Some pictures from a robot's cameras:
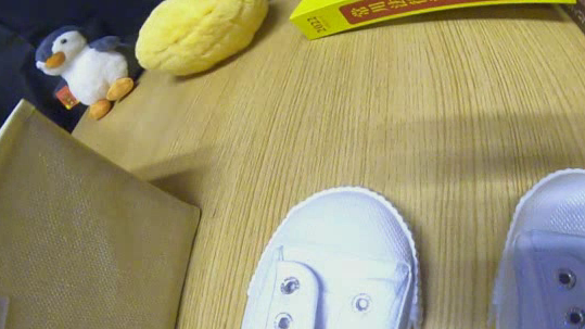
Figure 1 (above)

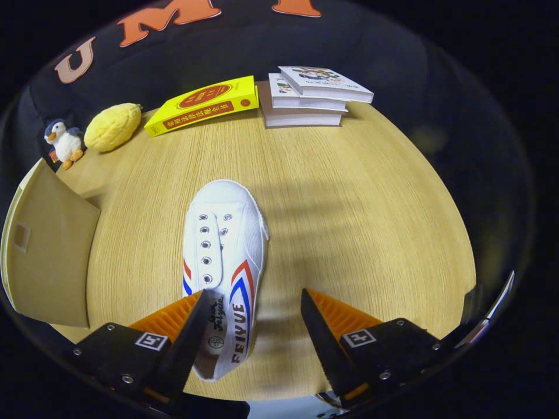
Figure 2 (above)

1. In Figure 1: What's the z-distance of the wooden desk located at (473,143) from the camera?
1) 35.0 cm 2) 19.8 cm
2
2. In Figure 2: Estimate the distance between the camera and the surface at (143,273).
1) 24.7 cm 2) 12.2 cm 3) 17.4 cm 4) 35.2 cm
3
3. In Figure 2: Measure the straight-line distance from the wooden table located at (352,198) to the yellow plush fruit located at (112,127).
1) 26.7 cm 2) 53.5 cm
2
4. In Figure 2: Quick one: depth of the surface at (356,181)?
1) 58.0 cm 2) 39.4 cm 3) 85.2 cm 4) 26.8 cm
4
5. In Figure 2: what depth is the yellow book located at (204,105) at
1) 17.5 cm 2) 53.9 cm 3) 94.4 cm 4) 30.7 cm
4
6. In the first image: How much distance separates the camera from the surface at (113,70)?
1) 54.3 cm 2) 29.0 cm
1
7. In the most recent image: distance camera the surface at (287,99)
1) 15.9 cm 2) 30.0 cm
2
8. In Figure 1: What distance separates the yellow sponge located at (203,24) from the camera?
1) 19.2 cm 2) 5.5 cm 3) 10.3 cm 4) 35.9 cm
4
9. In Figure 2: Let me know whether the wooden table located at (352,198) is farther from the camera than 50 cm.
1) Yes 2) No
2
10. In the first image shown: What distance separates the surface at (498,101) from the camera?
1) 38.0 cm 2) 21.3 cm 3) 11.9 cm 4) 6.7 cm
2
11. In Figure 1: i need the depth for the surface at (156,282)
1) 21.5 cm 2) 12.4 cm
1
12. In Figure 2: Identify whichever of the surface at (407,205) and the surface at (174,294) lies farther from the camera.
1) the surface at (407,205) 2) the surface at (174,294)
1
